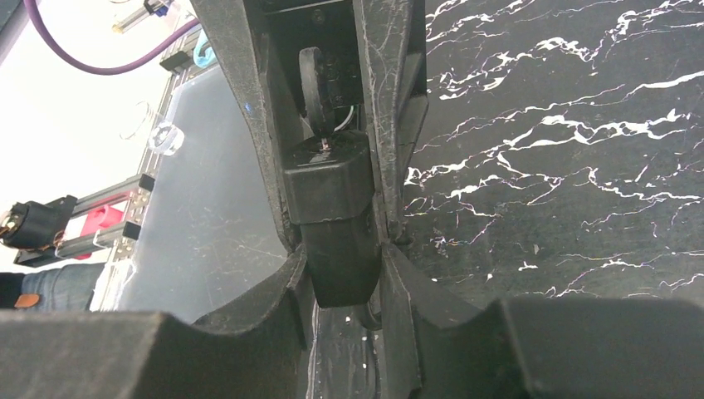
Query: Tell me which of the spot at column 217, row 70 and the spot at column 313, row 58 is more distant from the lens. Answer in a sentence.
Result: In terms of distance to the camera, between the spot at column 217, row 70 and the spot at column 313, row 58 the larger belongs to the spot at column 217, row 70.
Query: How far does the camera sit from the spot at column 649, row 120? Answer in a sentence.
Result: The spot at column 649, row 120 is at a depth of 329 mm.
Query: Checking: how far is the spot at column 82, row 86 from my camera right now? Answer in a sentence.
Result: The spot at column 82, row 86 appears at a camera distance of 1020 mm.
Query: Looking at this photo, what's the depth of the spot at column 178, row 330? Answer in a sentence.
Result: From where the picture was taken, the spot at column 178, row 330 is about 37 mm away.
